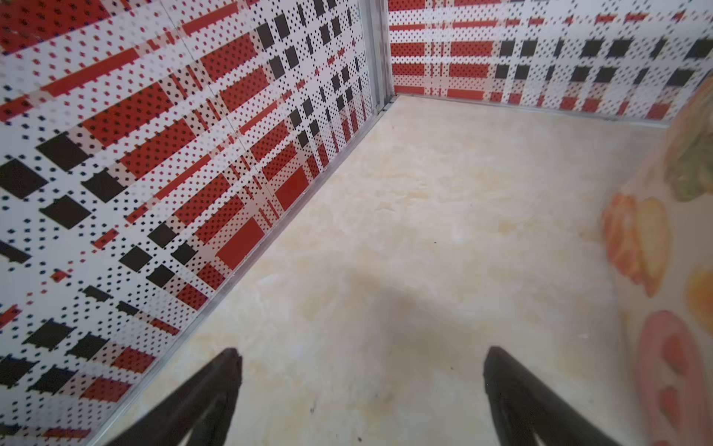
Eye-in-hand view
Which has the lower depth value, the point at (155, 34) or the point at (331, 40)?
the point at (155, 34)

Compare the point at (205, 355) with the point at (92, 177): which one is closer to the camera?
the point at (92, 177)

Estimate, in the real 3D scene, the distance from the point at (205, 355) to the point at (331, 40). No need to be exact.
44 cm

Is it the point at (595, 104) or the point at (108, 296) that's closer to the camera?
the point at (108, 296)

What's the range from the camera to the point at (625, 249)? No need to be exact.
21 cm

